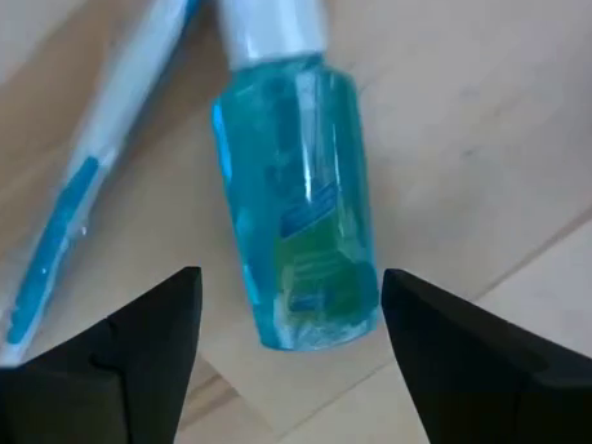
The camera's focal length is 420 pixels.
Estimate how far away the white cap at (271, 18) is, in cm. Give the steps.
Actual span: about 2.2 cm
Edges: (222, 25), (322, 12)
Span in the image = sqrt((322 - 222)^2 + (25 - 12)^2) = 101 px
Depth = focal length * actual span / span in the image = 420 * 2.2 / 101 = 9.1 cm
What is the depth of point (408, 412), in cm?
13.5
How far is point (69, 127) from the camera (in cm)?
11.3
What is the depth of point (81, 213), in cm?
10.9
